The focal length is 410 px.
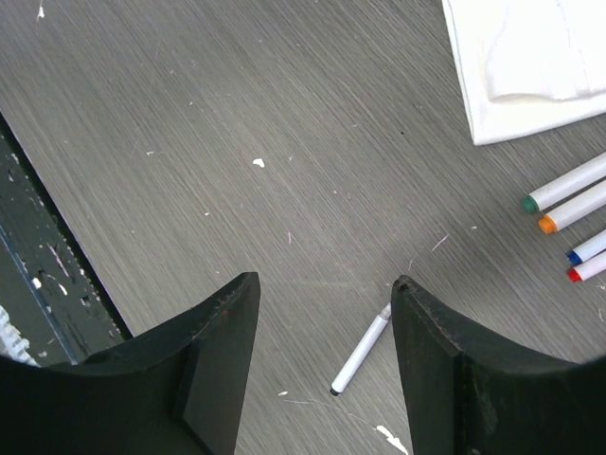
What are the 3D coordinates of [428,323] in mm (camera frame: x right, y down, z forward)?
(29, 22, 93)

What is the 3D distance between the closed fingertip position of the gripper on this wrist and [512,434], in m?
0.098

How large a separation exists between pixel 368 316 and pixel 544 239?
13.2cm

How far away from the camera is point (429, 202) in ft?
0.934

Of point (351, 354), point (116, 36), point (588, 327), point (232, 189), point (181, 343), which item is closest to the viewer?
point (181, 343)

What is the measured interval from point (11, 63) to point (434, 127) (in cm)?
41.9

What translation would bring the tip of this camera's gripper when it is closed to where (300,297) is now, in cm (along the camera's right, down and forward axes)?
(-0.8, 3.4, 17.1)

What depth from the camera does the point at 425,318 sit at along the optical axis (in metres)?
0.097

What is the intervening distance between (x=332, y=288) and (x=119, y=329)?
8.21 inches

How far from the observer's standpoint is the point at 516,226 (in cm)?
26.5

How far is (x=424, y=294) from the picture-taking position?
0.116m

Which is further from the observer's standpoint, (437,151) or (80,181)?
(80,181)

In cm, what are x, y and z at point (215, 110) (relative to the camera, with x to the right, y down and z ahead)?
(-7.2, -9.7, 34.5)

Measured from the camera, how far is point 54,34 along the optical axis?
40.7 centimetres

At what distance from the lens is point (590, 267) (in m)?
0.240

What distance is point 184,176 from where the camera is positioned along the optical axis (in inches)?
14.01

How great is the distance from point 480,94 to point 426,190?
7.1cm

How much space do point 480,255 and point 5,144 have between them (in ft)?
1.507

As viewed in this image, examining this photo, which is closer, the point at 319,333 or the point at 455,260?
the point at 455,260

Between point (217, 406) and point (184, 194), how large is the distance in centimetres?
27.9

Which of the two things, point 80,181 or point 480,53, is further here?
point 80,181

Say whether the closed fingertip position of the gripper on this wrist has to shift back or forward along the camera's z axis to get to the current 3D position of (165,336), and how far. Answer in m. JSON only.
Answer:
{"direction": "back", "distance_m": 0.059}

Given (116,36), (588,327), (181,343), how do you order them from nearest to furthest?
(181,343) < (588,327) < (116,36)

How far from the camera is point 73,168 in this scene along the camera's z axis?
0.399m

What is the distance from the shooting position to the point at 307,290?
1.042 feet

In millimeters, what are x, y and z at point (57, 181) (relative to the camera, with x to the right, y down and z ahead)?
(-235, -44, 407)

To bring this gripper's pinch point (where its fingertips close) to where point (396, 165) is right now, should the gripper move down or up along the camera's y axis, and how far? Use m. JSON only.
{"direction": "up", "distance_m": 0.065}
